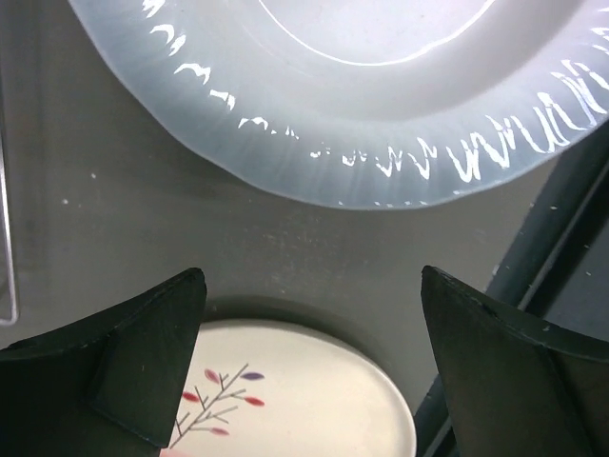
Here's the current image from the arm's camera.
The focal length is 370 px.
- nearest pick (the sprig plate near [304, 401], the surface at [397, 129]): The surface at [397, 129].
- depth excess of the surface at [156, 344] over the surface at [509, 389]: 2.4 cm.
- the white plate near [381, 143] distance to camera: 13.9 cm.
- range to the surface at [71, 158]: 17.1 cm.
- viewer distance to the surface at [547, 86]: 13.0 cm.
